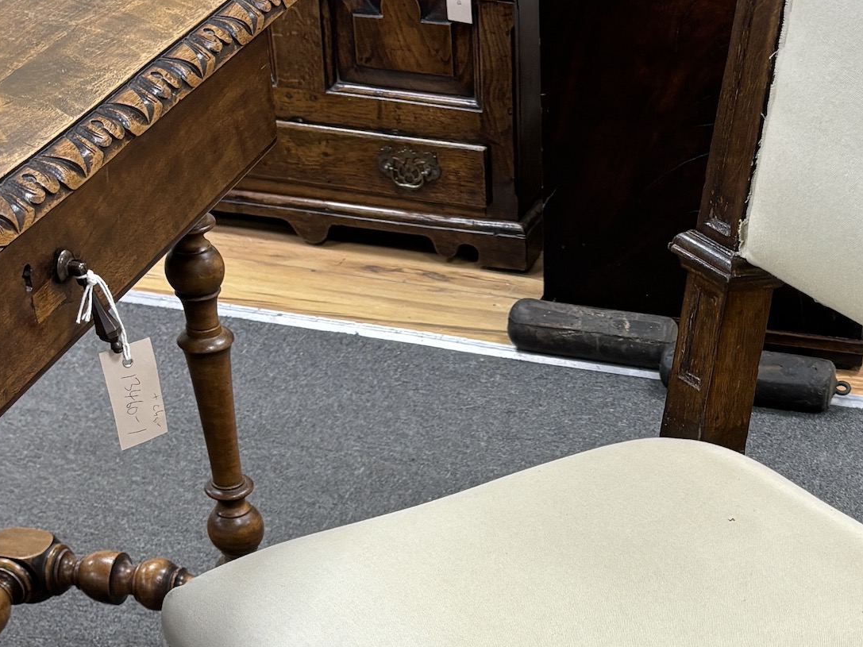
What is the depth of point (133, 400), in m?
1.597
